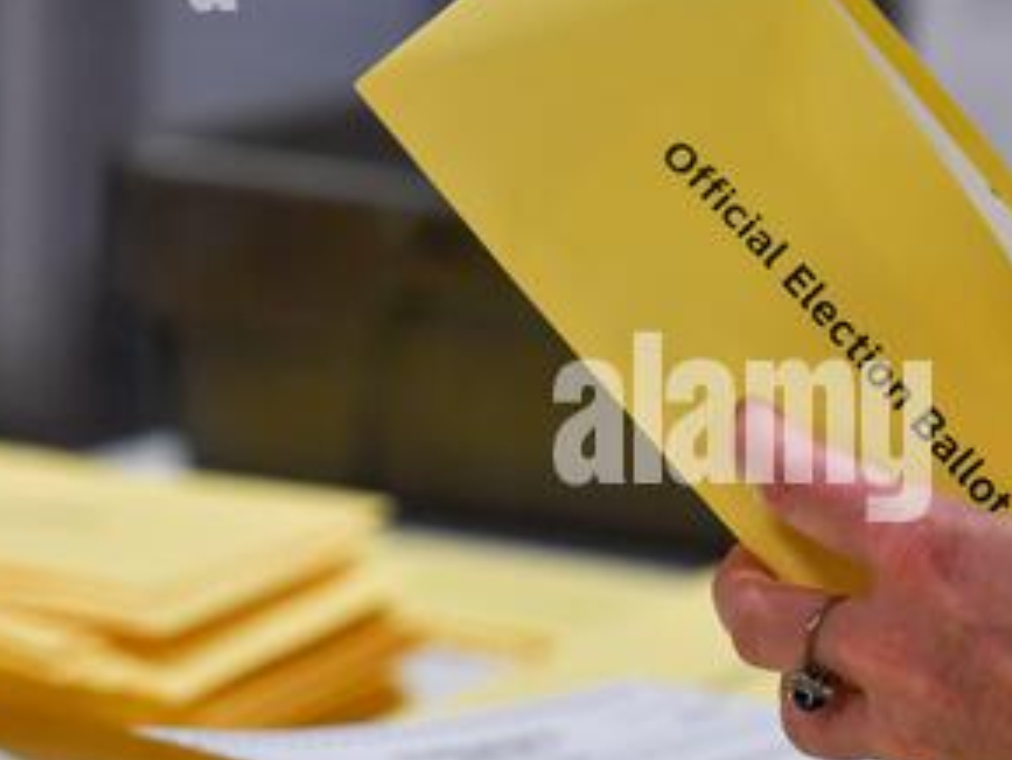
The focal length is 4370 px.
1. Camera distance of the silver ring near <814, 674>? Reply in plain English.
The distance between the lens and the silver ring near <814, 674> is 85.7 centimetres.
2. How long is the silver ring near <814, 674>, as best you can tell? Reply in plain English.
Measured end to end, the silver ring near <814, 674> is approximately 2.2 centimetres.
